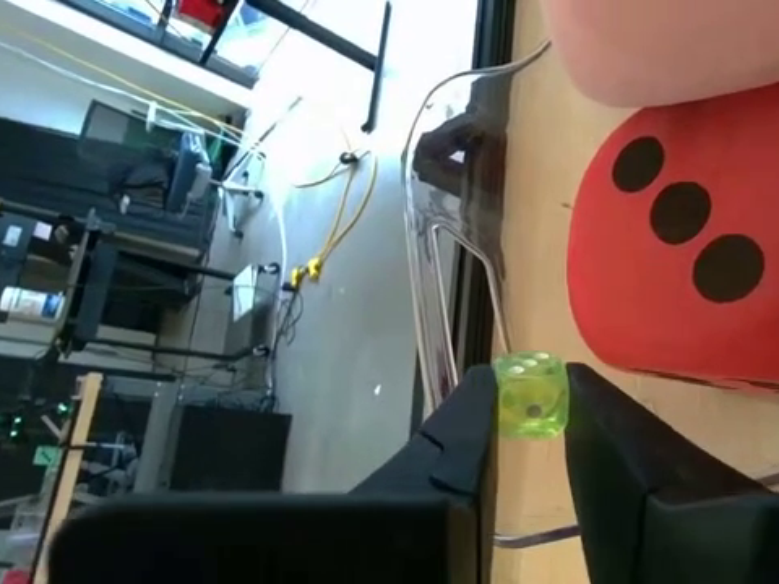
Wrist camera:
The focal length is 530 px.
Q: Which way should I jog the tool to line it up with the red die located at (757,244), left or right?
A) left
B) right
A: B
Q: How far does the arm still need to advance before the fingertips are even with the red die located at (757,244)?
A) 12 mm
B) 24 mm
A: B
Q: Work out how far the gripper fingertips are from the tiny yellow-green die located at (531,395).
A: 11 mm
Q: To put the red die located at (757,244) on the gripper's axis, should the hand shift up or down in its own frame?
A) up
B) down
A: A
